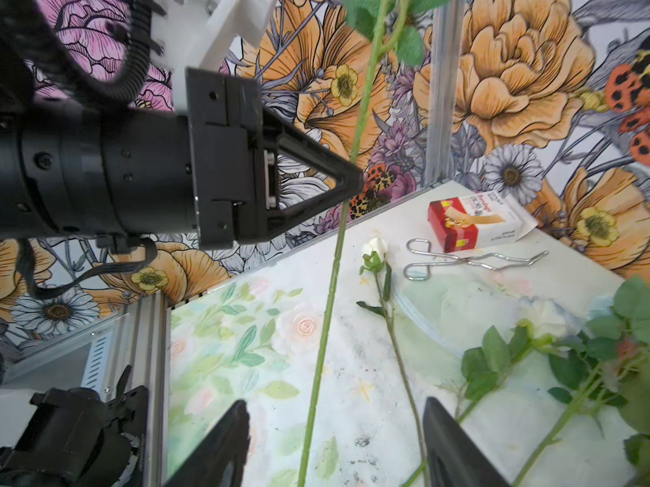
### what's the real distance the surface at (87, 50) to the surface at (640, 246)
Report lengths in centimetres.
81.3 centimetres.

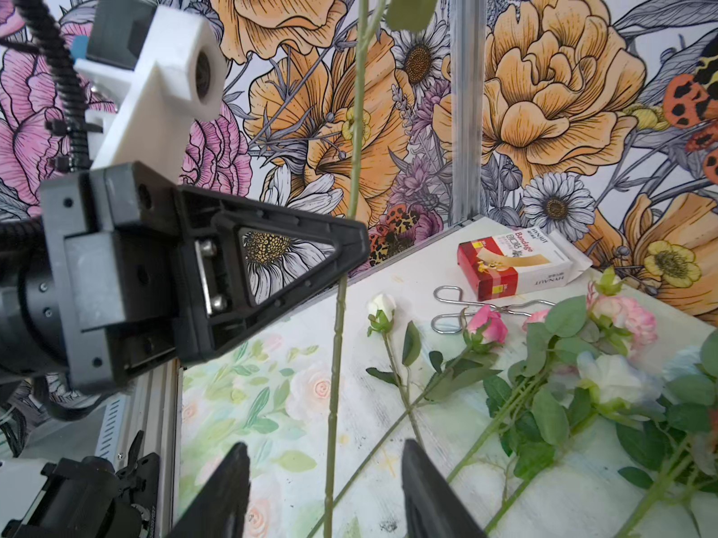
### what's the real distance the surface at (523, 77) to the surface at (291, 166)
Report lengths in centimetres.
38.9 centimetres.

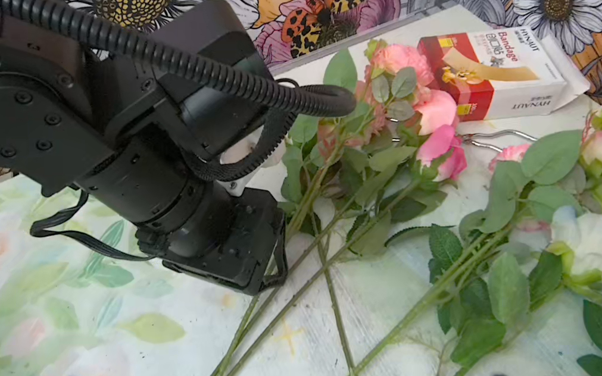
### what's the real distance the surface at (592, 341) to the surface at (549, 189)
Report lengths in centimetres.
11.3 centimetres.

